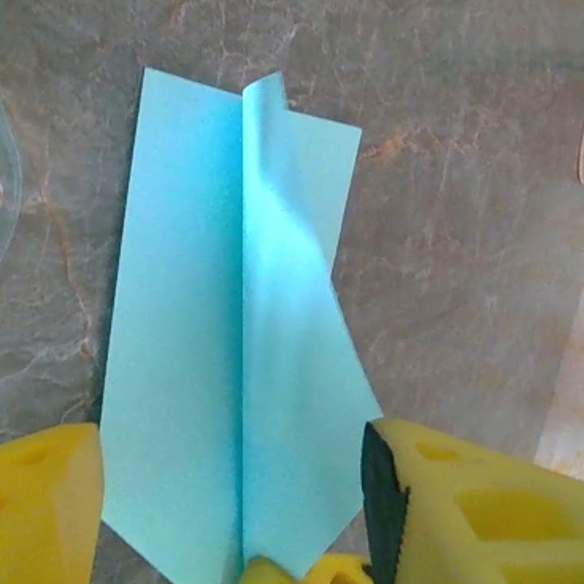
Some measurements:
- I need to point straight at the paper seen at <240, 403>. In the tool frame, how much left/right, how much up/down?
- 0.2 centimeters right, 5.6 centimeters down
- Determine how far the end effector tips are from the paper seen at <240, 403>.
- 9.2 centimeters
